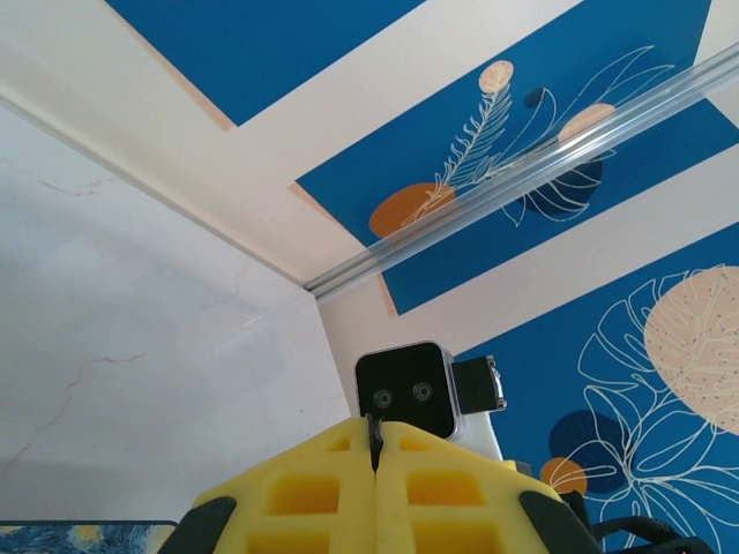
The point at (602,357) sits 26.6 in from the camera.
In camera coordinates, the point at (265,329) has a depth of 25.0 in.
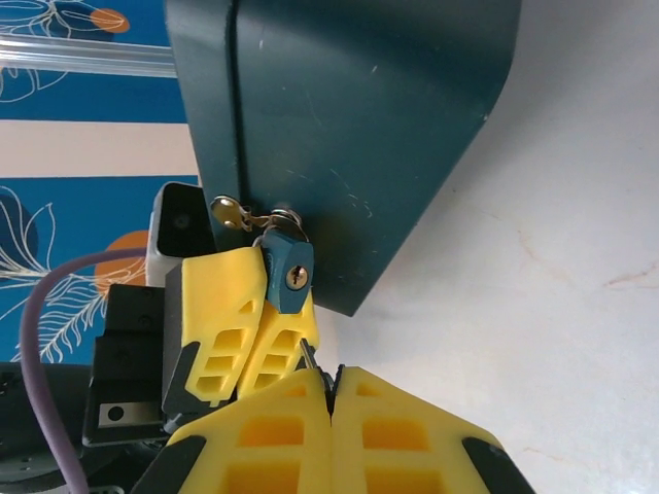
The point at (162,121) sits 31.3 in from the camera.
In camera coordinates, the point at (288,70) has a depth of 3.7 in.
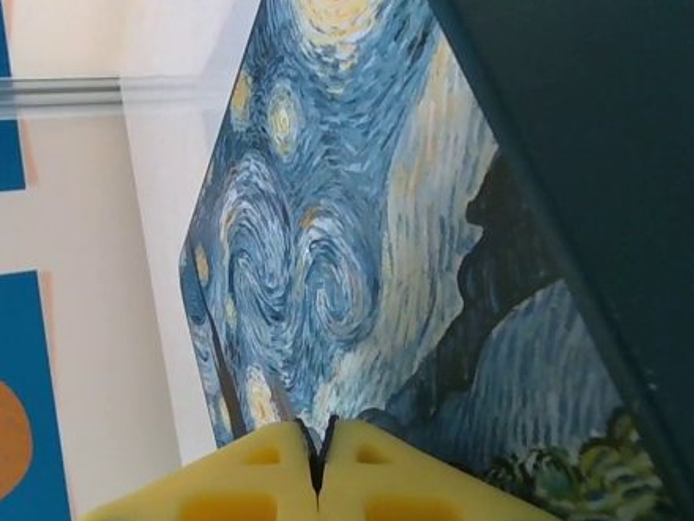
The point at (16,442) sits 28.3 in from the camera.
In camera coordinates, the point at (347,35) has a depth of 4.2 in.
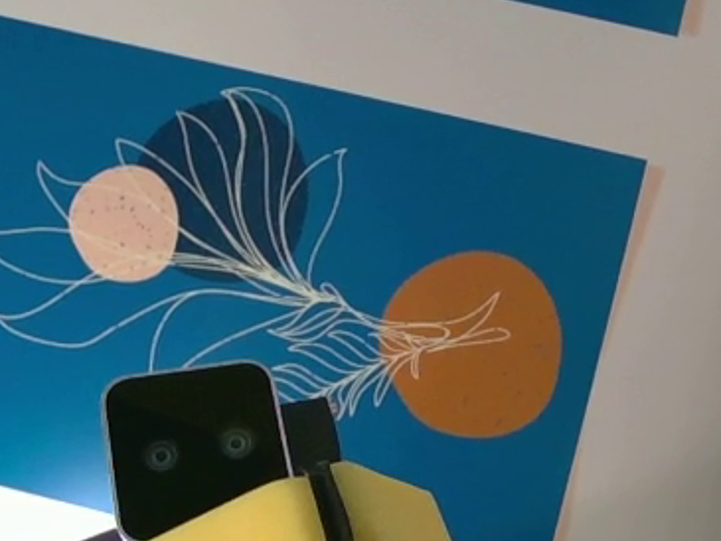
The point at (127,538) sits 7.1 in from the camera.
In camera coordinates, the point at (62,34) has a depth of 28.6 in.
